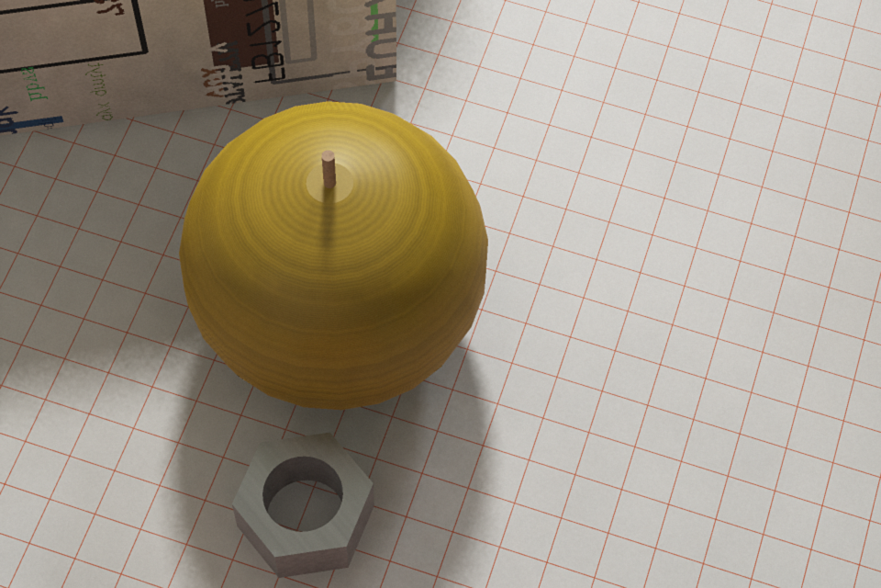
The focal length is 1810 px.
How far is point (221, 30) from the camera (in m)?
0.411
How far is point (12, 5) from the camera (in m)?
0.390
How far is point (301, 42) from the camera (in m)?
0.420
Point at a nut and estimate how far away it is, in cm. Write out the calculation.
Position in the image: (290, 469)
Endpoints: (235, 515), (372, 494)
Span in the image = √((372 - 235)² + (515 - 494)²) = 139 px
True span ≈ 2.9 cm
Depth = focal length × true span / span in the image = 1810 × 2.9 / 139 = 37.8 cm
